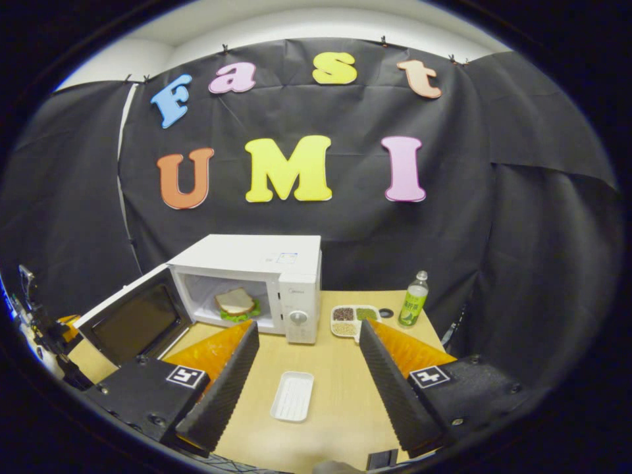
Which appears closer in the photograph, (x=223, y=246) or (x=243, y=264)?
(x=243, y=264)

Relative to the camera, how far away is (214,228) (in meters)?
0.905

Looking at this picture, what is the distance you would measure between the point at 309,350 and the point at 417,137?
0.934 meters

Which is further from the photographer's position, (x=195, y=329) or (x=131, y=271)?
(x=131, y=271)

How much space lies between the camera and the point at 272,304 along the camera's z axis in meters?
0.511

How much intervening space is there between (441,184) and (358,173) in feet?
1.173

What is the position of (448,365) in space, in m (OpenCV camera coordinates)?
(0.064, 0.067, 0.066)

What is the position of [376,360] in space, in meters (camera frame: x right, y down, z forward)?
(0.036, 0.081, 0.100)

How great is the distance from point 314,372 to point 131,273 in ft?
4.052

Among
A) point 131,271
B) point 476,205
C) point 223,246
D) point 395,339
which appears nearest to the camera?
point 395,339

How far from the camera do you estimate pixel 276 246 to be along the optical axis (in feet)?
2.092

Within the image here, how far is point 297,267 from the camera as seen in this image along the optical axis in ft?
1.622

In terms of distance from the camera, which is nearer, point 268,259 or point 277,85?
point 268,259

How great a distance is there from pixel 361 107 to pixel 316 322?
915mm

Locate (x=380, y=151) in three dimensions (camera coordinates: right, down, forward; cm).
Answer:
(25.9, -38.4, 75.5)

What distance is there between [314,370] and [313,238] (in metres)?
0.465

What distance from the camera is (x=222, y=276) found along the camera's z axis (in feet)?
1.613

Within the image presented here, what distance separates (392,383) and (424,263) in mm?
899

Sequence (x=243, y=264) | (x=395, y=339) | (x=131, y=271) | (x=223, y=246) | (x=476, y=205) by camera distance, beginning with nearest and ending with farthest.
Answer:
(x=395, y=339)
(x=243, y=264)
(x=223, y=246)
(x=476, y=205)
(x=131, y=271)

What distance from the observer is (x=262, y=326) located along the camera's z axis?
54.9 centimetres

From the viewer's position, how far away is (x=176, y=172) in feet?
2.689

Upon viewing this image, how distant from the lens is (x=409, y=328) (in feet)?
1.814

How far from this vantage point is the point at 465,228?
77.1 centimetres
